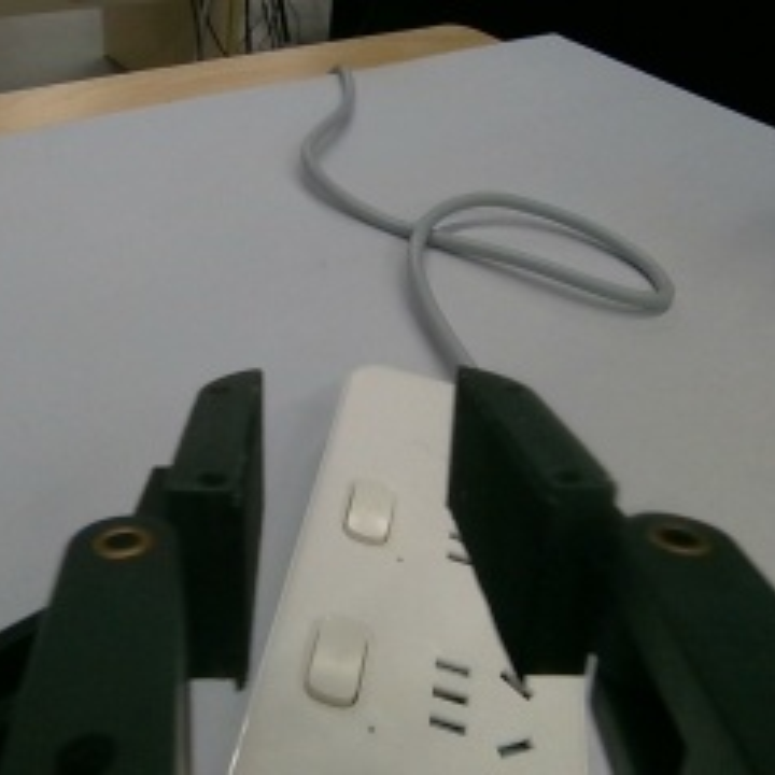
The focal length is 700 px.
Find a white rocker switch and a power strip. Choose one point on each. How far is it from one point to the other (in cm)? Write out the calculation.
White rocker switch: pixel (337, 660), depth ≈ 15.1 cm
Power strip: pixel (389, 692), depth ≈ 14.9 cm
Difference across the image ≈ 1.2 cm
Depth difference = 15.1 − 14.9 = 0.2 cm
Total distance = √(difference across the image² + depth difference²) = √(1.2² + 0.2²) = 1.2 cm
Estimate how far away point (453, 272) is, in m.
0.32
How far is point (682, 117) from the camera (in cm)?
50.3
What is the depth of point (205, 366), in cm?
25.7
